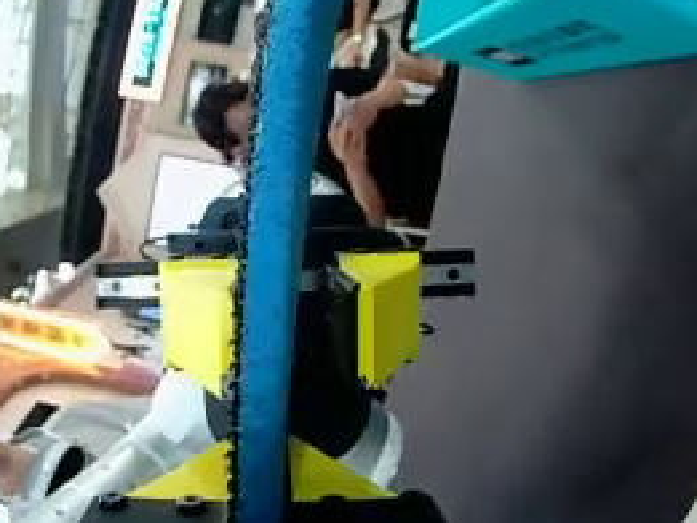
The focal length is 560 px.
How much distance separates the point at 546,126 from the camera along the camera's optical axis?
57.3cm

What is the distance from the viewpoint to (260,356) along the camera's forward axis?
73mm

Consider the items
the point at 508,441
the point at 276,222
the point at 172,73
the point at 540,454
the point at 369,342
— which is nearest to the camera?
the point at 276,222

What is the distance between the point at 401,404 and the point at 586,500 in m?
0.50

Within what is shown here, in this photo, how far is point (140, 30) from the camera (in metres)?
6.14

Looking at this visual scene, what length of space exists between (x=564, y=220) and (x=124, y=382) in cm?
446.2

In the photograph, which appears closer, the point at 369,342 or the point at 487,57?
the point at 369,342

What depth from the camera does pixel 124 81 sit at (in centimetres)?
635.8

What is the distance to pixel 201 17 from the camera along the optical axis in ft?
19.80

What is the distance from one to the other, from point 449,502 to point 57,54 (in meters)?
6.78

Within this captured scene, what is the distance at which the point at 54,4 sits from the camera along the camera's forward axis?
17.650ft

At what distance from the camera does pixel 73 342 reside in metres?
4.51

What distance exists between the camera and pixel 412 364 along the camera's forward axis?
2.874ft

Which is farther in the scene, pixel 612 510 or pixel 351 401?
pixel 612 510

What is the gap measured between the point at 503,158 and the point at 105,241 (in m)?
7.17

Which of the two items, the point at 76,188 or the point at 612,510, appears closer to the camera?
the point at 612,510

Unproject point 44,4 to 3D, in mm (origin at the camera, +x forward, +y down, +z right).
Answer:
(5332, -3011, -3456)

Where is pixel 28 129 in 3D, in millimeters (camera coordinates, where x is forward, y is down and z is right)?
(6010, -1635, -3932)

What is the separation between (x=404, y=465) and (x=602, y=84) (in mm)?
599

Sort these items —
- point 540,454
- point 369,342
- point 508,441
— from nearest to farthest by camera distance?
point 369,342 → point 540,454 → point 508,441

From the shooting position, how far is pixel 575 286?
1.588 ft

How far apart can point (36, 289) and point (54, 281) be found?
0.28 m

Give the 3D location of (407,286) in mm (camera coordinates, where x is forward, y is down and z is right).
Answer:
(127, 6, 13)
